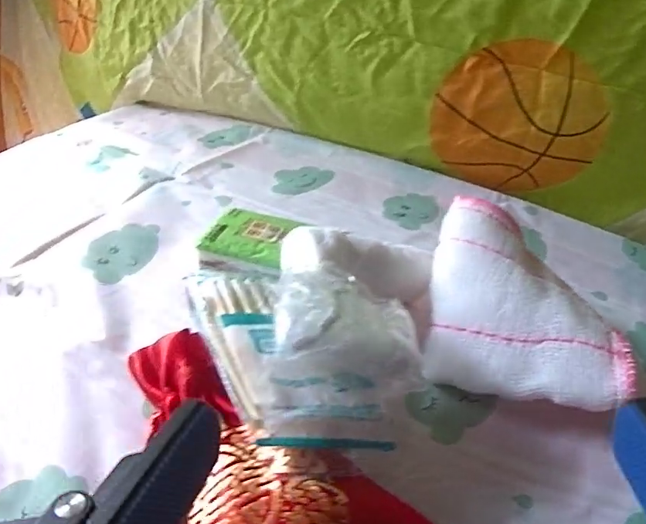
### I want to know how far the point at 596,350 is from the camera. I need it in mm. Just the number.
190

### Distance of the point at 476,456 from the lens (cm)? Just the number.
18.2

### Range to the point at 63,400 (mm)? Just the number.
184

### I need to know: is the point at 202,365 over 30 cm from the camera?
No.

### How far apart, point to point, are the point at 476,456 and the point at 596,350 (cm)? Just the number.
7.6

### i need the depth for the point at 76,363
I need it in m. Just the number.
0.203

